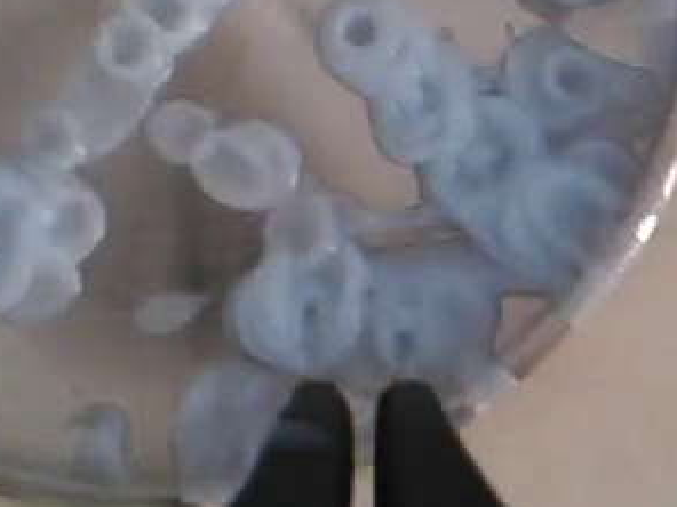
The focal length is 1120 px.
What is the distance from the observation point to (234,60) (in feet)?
0.69

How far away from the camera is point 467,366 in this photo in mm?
207

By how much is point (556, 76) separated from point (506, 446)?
0.07m

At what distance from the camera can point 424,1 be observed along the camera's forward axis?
0.21 m

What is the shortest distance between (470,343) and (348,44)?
60mm

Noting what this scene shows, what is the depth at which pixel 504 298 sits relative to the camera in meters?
0.21

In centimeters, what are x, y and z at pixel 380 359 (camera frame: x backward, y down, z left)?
(-21.0, 2.0, -0.8)

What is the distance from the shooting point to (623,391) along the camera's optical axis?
221 mm

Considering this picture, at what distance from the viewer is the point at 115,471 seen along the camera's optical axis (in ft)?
0.68

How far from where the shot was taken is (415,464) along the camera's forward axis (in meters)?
0.10

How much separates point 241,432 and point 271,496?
0.12 m

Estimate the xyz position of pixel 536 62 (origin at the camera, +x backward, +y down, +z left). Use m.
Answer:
(-0.210, -0.036, -0.037)

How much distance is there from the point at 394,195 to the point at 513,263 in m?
0.03

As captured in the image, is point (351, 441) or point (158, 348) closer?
point (351, 441)

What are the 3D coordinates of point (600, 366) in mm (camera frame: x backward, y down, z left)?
(-221, 22, -51)

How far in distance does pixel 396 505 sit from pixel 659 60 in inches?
5.32

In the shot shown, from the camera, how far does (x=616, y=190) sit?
0.20m

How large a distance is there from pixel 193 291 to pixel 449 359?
49 mm

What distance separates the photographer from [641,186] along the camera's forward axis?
20.3 cm
